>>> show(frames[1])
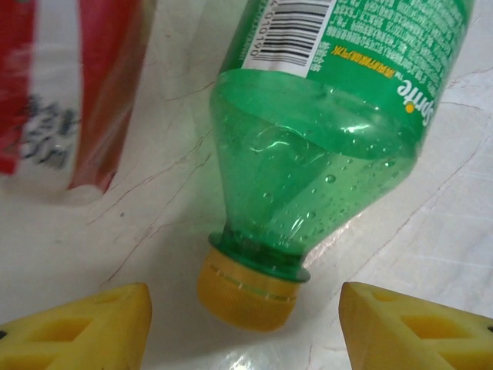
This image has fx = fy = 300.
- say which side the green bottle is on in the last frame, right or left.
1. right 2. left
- 1
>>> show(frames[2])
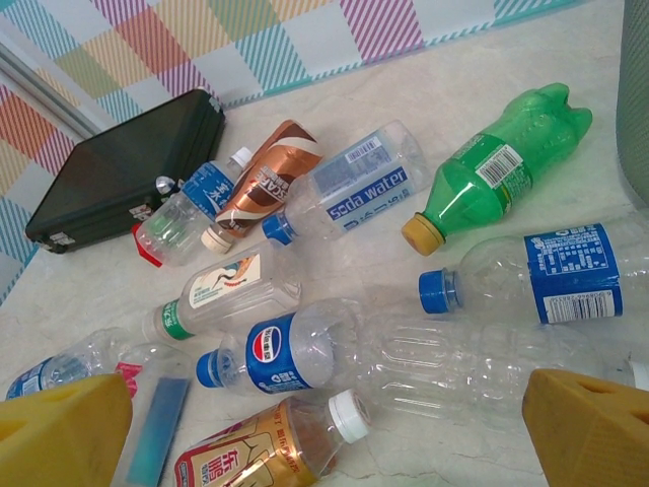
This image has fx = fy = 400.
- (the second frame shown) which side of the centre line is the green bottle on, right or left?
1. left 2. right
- 2
